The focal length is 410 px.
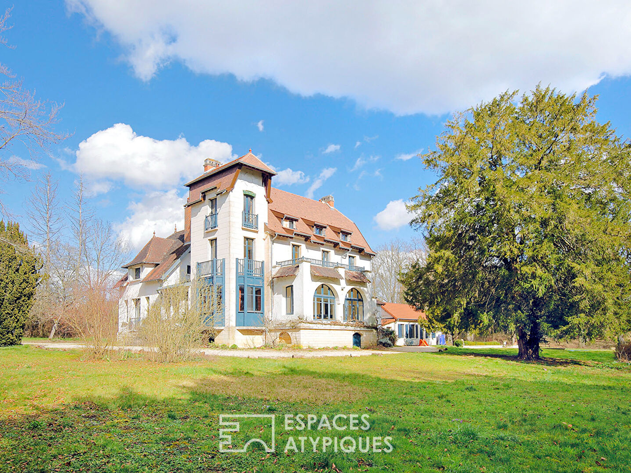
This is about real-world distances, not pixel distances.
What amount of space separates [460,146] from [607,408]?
1567 cm

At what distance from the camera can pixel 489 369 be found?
53.1 ft

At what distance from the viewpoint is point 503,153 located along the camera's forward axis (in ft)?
69.0

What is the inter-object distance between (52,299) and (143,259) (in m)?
7.74

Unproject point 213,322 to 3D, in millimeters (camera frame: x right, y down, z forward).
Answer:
(-4578, 3865, 18462)

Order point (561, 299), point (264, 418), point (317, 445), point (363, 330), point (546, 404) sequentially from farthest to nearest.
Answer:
point (363, 330) > point (561, 299) > point (546, 404) > point (264, 418) > point (317, 445)

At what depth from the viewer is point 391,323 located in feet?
131

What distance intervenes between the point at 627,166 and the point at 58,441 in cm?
2463

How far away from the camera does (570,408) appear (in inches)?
340

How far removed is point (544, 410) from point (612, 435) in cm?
185

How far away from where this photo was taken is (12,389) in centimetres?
813

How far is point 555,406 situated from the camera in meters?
8.90

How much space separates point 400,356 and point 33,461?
19365 millimetres

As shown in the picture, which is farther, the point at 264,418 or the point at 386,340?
the point at 386,340

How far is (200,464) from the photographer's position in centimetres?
472

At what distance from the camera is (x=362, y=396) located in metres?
9.54

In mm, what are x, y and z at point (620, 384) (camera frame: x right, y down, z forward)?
(9184, 4470, 12680)

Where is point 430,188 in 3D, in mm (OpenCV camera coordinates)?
(6393, -2683, 23121)

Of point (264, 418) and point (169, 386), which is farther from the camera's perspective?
point (169, 386)

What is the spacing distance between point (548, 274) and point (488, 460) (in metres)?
15.9

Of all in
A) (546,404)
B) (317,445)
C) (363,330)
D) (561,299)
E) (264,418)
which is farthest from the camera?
(363,330)

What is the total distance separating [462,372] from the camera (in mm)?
15407

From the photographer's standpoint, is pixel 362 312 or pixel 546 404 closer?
pixel 546 404
